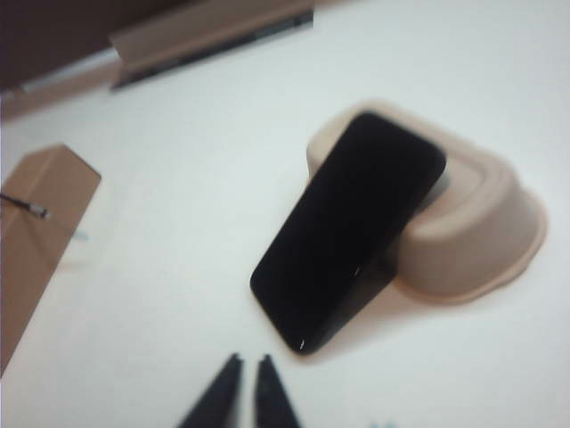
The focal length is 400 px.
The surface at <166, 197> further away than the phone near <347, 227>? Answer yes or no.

yes

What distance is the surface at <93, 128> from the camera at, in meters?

approx. 0.661 meters

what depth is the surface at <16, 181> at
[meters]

approx. 0.483 meters

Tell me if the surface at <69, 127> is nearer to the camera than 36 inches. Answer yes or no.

yes

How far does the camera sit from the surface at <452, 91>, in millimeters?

approx. 395 millimeters

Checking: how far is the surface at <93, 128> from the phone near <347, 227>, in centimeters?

approx. 55.3 centimeters

